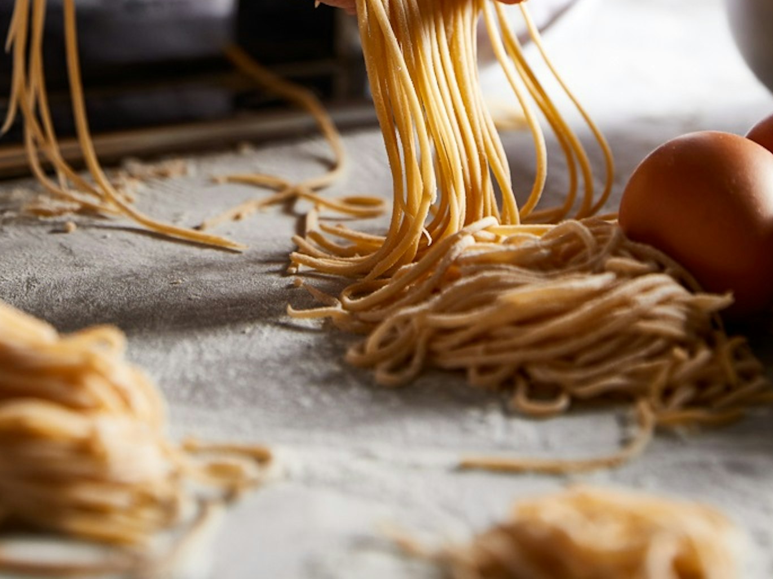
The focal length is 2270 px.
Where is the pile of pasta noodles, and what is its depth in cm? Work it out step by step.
Pixel: (555, 325)
Edge pixels: (295, 312), (758, 363)
Apparent span = √((758 − 295)² + (363 − 312)²) = 466 px
Real span ≈ 12.9 cm
Depth = focal length × real span ÷ apparent span = 2270 × 12.9 ÷ 466 = 62.8 cm
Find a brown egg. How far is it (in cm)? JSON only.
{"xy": [718, 214], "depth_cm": 63.5}
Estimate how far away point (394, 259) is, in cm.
67.9
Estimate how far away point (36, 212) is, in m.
0.75
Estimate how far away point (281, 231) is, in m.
0.74
